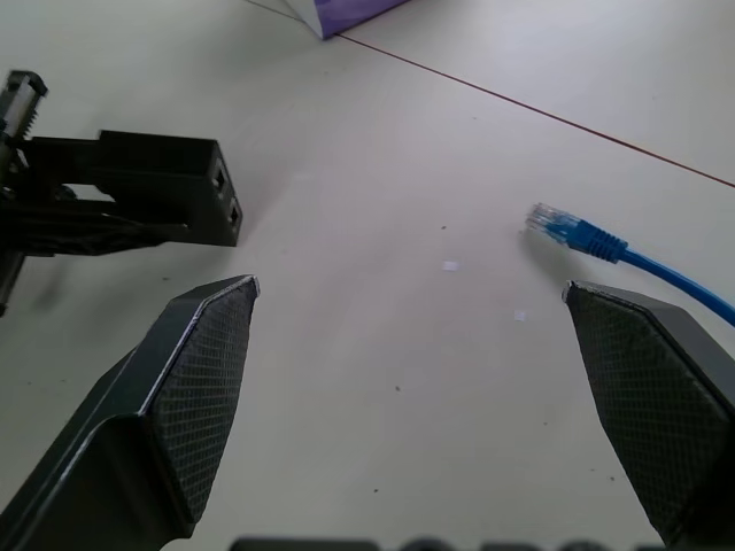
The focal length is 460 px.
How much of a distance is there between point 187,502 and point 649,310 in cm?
7.9

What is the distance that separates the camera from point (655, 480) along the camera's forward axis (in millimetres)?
69

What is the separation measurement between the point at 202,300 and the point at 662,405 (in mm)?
75

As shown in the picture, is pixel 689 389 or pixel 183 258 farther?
pixel 183 258

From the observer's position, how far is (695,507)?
2.41 inches

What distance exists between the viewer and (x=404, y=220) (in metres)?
0.219

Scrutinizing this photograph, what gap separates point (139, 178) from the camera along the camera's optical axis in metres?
0.181

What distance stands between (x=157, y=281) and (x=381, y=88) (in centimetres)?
16.8

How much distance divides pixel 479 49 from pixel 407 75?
4.7 cm

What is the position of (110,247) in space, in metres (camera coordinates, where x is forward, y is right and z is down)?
(0.208, -0.116, -0.013)

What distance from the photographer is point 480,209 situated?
0.215m

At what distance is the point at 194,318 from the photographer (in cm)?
7.2

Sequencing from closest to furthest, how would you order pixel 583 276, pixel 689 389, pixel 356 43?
pixel 689 389
pixel 583 276
pixel 356 43

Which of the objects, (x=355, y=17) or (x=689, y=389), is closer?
(x=689, y=389)

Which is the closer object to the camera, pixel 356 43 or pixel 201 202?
pixel 201 202

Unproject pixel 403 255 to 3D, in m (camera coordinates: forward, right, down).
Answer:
(0.209, 0.019, -0.009)

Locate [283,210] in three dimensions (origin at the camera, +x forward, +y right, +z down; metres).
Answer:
(0.232, -0.040, -0.033)

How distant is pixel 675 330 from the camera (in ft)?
0.229

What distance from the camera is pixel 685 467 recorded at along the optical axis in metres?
0.063

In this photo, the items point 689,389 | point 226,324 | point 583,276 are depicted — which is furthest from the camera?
point 583,276

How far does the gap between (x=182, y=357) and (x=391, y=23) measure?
0.299m

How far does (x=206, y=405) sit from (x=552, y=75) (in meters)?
0.261

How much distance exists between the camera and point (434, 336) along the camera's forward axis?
0.187 metres
